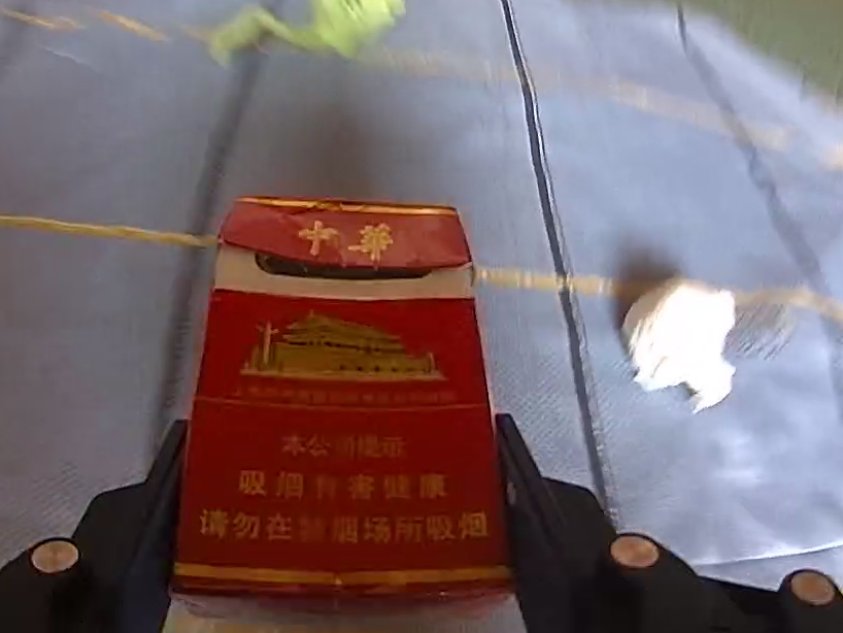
From this photo, how wide is the red cigarette pack seen at [342, 407]? Give it in centimetres. Use a full sentence. Not visible? Then just say "n/a". Answer: To grasp the red cigarette pack seen at [342, 407], the gripper must open about 5.4 cm.
